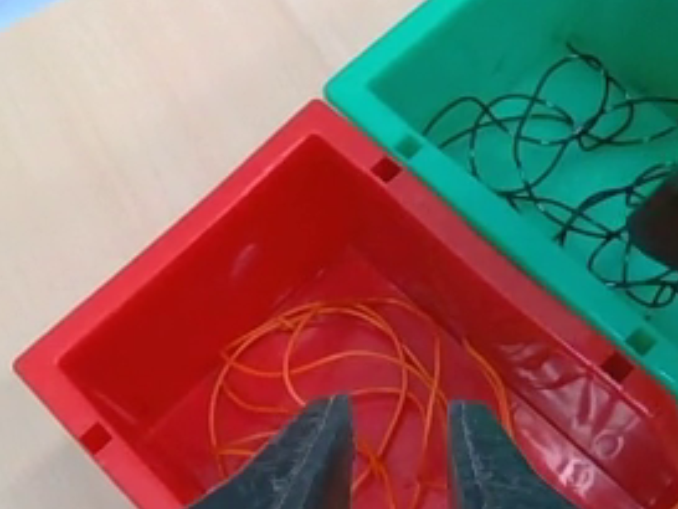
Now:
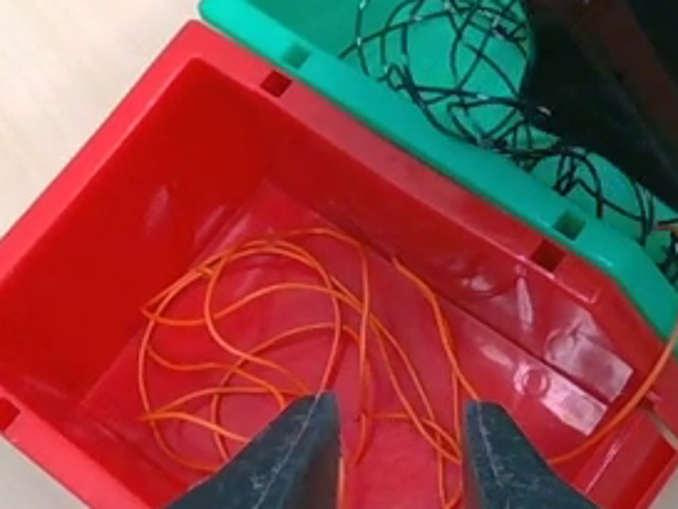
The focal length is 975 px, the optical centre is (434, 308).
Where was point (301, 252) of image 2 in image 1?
[378, 318]
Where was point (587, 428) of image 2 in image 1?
out of view
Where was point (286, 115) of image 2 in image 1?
[392, 199]
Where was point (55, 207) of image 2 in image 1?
[168, 253]
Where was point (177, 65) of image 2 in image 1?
[297, 139]
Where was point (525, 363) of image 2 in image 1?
[573, 457]
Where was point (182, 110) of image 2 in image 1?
[293, 178]
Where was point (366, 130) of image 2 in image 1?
[464, 224]
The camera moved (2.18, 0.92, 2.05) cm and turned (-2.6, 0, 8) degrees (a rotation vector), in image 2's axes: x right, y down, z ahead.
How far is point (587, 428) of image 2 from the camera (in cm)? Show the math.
Match in image 1: out of view, so can't triangulate
Depth by eye ≈ 29.9 cm
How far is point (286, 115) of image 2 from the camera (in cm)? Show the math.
Match in image 1: (392, 199)
Lens distortion: small
Corrected for the turn = (392, 199) rotated by (2.6, 0, -8) degrees = (374, 161)
Shift in x = 374 - 286 = 88 px
Pixels from centre = 374 - 434 = -60 px
Depth = (focal length × move right - pixels from centre × move ahead) / shift = (975 × 2.18 - (-60) × 2.05) / 88 = (2125.5 - (-123)) / 88 = 2248.5 / 88 = 25.6 cm
